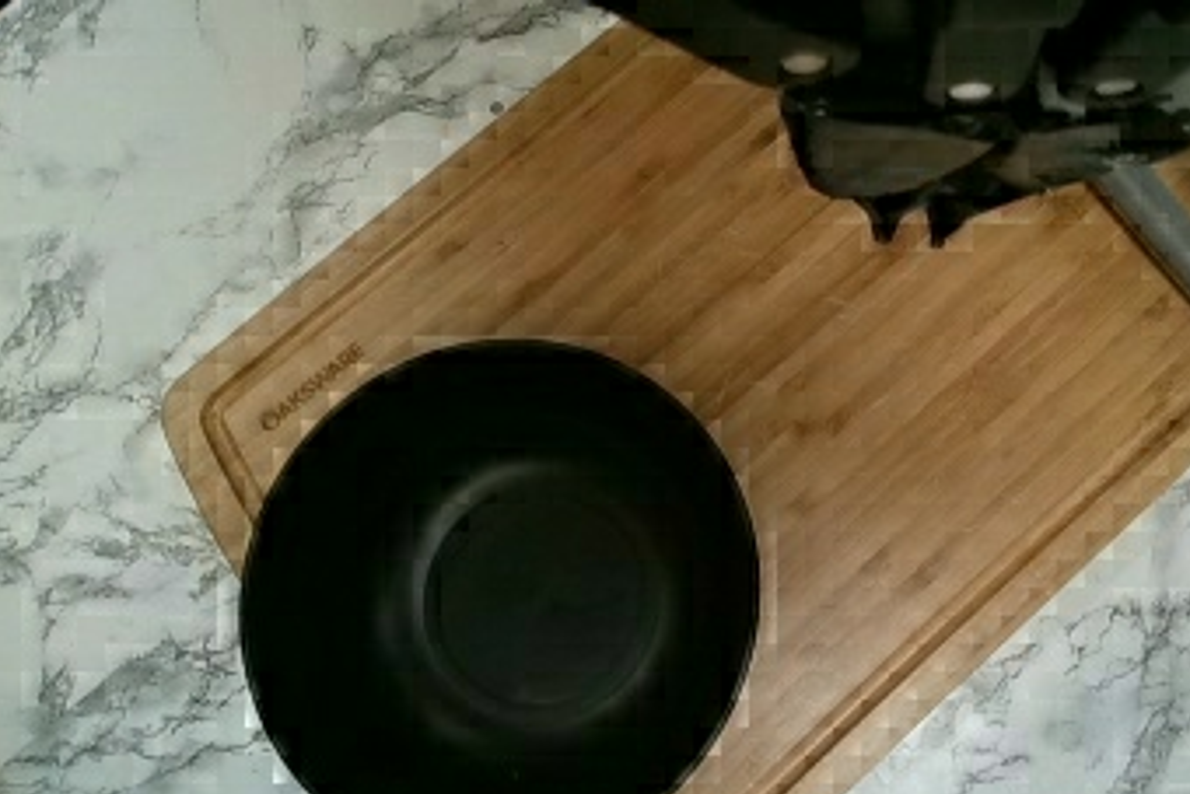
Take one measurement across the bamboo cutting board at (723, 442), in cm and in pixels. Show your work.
True size ≈ 29.4 cm
Opposite edges: (455, 159), (953, 685)
Size in pixels = √((953 − 455)² + (685 − 159)²) = 724 px
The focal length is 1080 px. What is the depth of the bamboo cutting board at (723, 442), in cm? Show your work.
Depth = focal length × true size / size in pixels = 1080 × 29.4 / 724 = 43.9 cm
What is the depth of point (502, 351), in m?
0.37
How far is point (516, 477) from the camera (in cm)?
42.0
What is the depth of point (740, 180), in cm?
44.9
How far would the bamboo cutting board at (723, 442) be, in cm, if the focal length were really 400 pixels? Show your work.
Depth = focal length × true size / size in pixels = 400 × 29.4 / 724 = 16.2 cm
